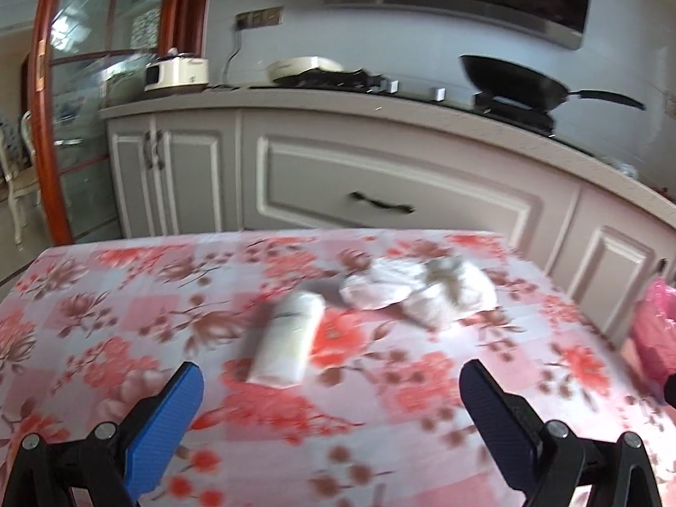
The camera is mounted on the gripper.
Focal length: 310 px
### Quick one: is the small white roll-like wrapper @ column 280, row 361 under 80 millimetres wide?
yes

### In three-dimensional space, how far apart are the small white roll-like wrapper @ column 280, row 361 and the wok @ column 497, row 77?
Around 740 millimetres, point to point.

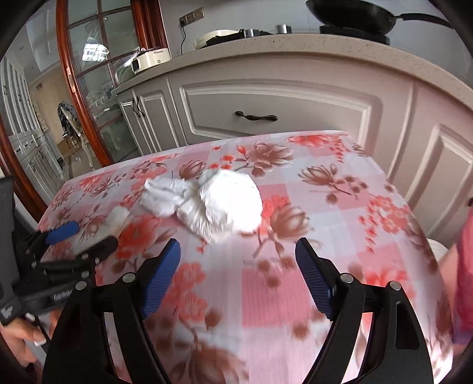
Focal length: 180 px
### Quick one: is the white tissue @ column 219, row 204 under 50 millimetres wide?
no

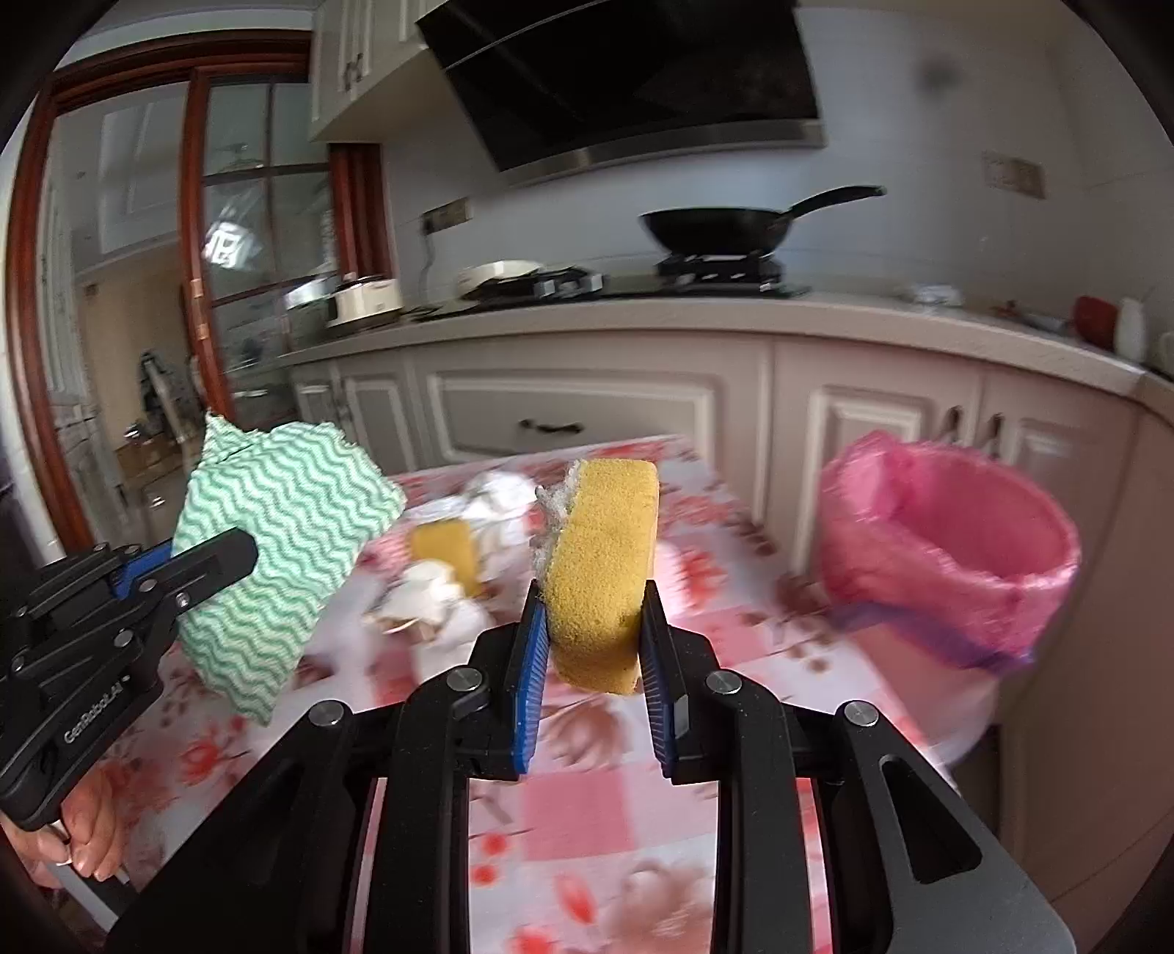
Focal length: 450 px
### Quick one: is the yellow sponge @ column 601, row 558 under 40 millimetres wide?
yes

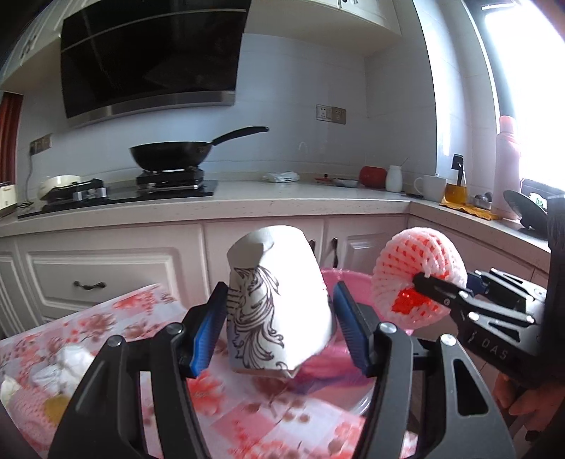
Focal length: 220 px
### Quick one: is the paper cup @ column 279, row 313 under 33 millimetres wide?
no

